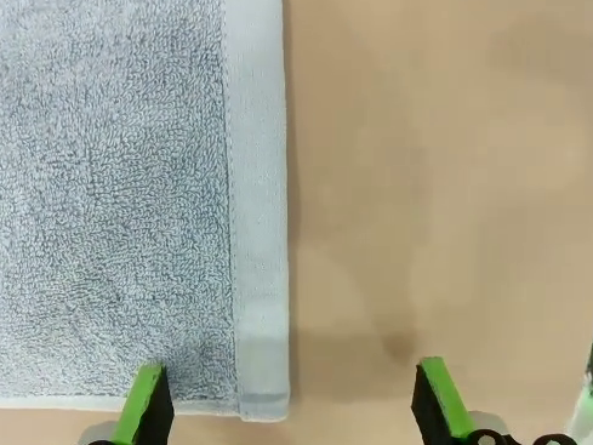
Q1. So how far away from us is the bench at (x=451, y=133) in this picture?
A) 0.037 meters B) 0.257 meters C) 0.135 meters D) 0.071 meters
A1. C

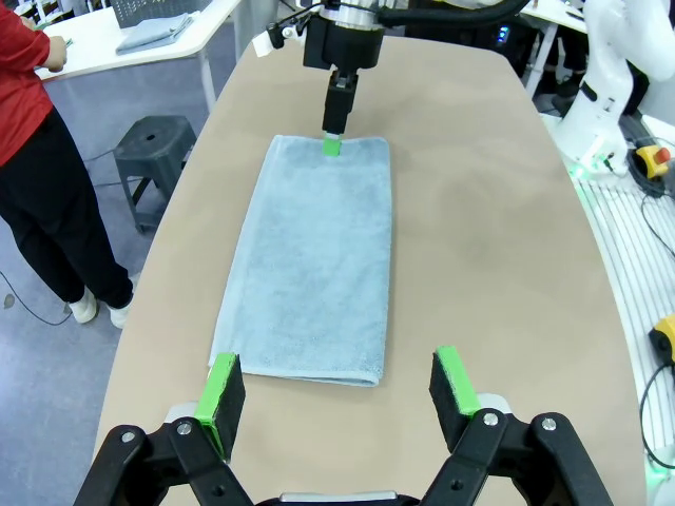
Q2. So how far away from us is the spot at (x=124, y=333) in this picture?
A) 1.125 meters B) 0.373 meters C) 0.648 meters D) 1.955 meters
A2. B

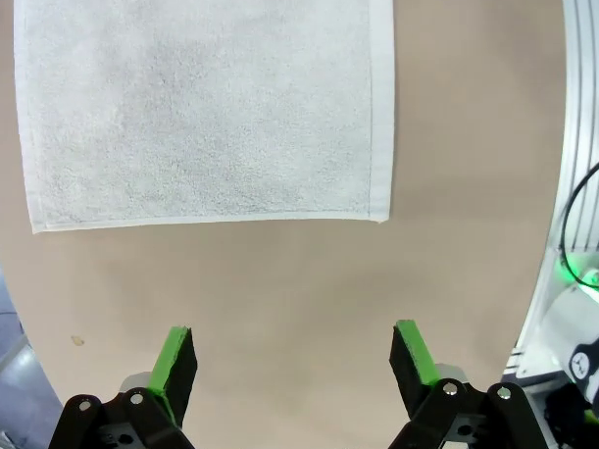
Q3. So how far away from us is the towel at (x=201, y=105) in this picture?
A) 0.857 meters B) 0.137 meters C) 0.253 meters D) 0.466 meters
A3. C

